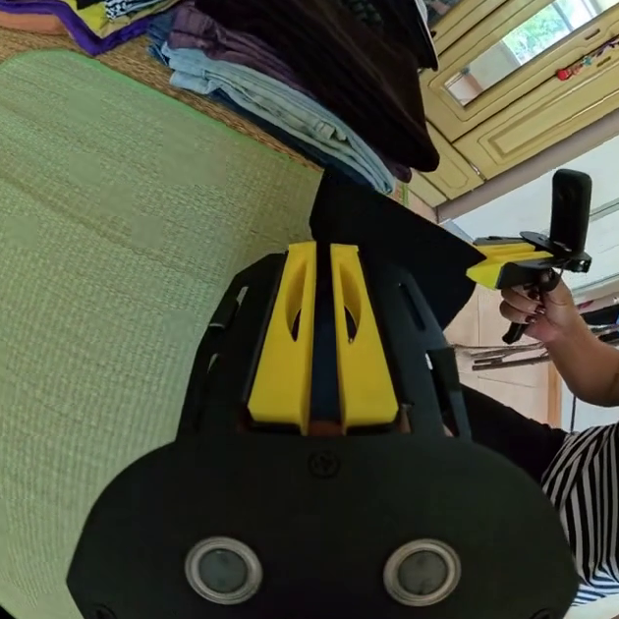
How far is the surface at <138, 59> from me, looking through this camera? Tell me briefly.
The camera is separated from the surface at <138, 59> by 24.8 cm.
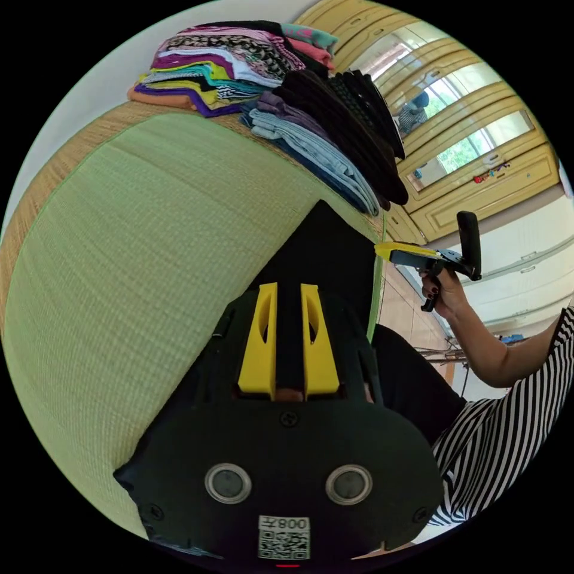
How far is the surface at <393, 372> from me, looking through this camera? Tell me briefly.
The camera is separated from the surface at <393, 372> by 25.8 cm.
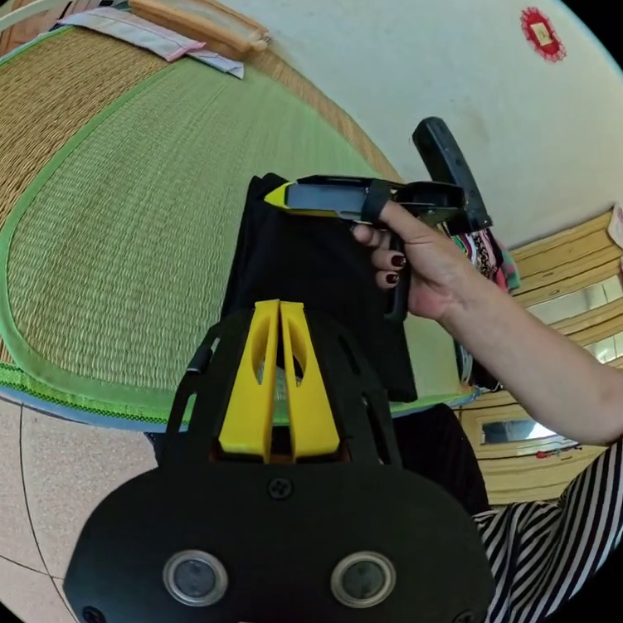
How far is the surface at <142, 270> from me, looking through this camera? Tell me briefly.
The camera is separated from the surface at <142, 270> by 13.4 cm.
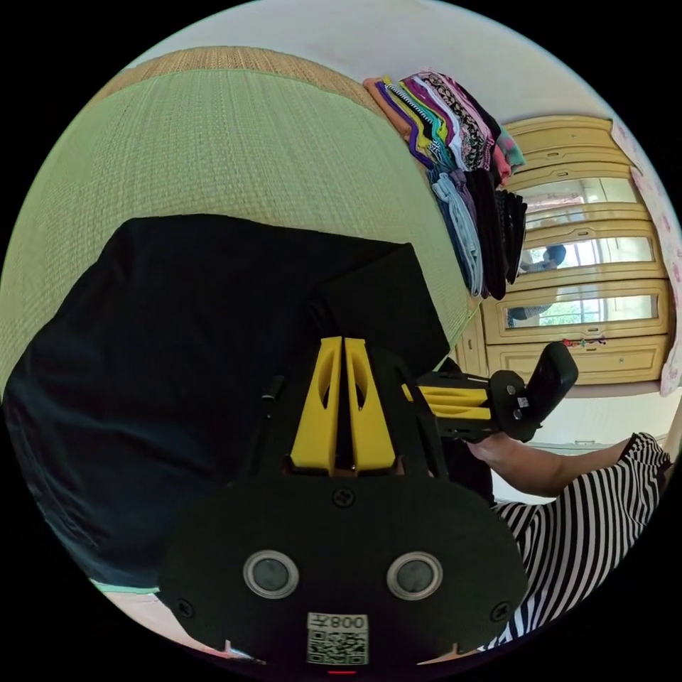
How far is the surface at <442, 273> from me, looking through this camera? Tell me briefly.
The camera is separated from the surface at <442, 273> by 43.0 cm.
